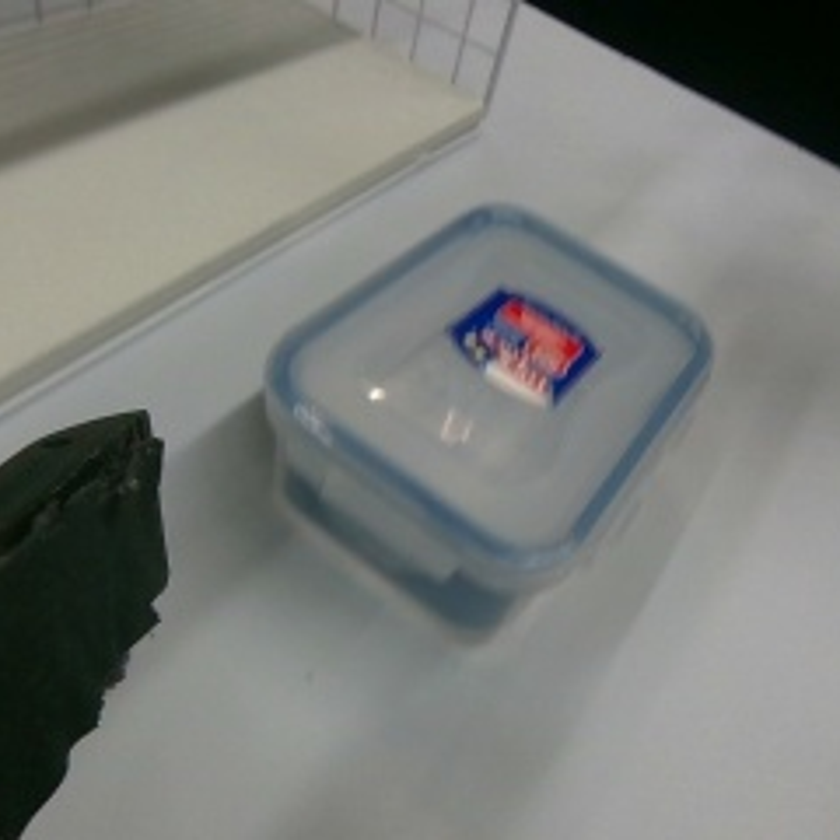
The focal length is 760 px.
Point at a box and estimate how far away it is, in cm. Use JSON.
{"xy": [495, 397], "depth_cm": 19.7}
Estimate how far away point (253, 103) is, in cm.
32.3
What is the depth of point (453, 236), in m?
0.239
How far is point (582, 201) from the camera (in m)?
0.367
